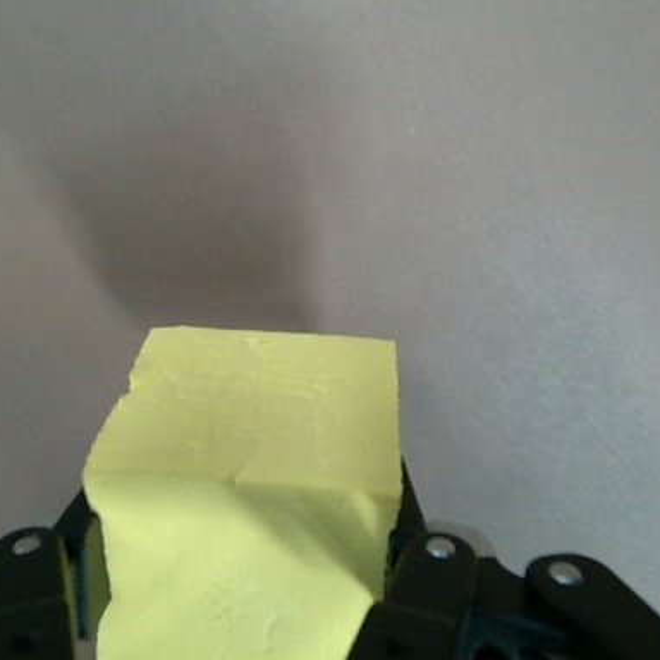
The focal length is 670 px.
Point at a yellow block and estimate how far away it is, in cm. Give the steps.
Position in the image: (243, 471)
Opposite edges: (88, 494), (399, 494)
Size in pixels = 399 − 88 = 311 px
True size ≈ 5.8 cm
Depth = focal length × true size / size in pixels = 670 × 5.8 / 311 = 12.5 cm
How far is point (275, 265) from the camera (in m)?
0.24
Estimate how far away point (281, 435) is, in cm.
13.2
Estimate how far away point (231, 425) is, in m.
0.13
